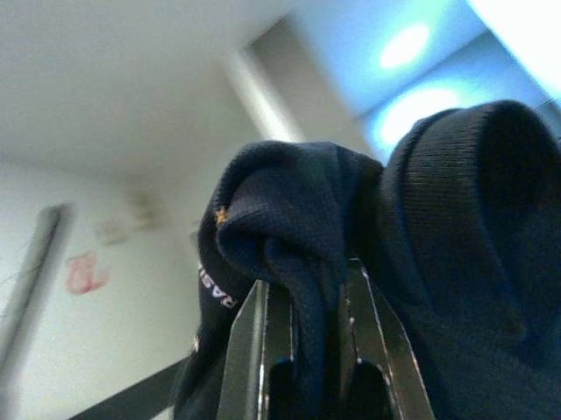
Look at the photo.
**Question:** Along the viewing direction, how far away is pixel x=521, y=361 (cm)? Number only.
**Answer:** 8.1

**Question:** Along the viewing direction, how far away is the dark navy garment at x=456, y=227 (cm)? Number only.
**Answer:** 8.4

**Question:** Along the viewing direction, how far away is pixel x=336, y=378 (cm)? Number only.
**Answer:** 7.0

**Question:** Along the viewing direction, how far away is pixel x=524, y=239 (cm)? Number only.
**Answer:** 9.3

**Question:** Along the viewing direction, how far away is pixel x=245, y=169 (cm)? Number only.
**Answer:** 8.6

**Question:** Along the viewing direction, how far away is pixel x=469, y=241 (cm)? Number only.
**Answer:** 8.4

